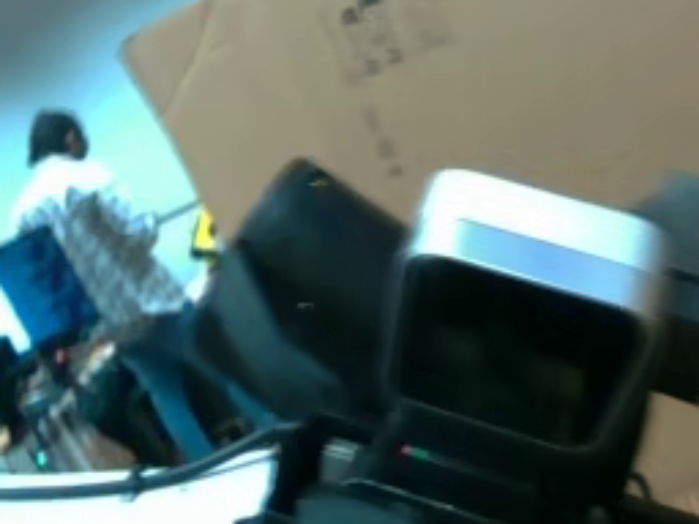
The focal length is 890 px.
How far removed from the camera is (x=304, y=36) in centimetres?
89.3

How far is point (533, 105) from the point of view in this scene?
873mm

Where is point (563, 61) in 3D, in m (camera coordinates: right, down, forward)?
(0.207, -0.193, 0.859)

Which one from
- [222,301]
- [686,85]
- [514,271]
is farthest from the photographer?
[686,85]

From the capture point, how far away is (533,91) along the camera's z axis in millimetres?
870

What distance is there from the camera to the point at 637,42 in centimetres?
84.4

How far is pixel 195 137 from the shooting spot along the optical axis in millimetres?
940

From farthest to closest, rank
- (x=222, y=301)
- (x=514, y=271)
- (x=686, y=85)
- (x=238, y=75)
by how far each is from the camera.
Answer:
1. (x=238, y=75)
2. (x=686, y=85)
3. (x=222, y=301)
4. (x=514, y=271)

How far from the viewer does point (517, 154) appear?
887 millimetres

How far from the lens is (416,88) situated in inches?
34.91

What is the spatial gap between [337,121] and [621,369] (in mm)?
773

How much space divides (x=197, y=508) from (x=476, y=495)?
6.46 inches

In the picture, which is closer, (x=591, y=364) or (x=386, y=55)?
(x=591, y=364)

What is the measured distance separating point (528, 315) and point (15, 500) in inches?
10.97

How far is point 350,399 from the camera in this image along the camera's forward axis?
0.258 meters

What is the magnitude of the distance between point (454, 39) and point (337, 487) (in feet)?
2.449

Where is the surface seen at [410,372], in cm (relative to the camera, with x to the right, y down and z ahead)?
(1.2, 2.1, 17.1)

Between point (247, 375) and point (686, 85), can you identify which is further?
point (686, 85)

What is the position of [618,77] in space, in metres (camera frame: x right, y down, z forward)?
(0.258, -0.177, 0.854)

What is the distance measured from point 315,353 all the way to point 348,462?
0.232 feet

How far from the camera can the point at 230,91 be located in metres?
0.919

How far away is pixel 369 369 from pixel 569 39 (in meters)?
0.677

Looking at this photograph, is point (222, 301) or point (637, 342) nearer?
point (637, 342)
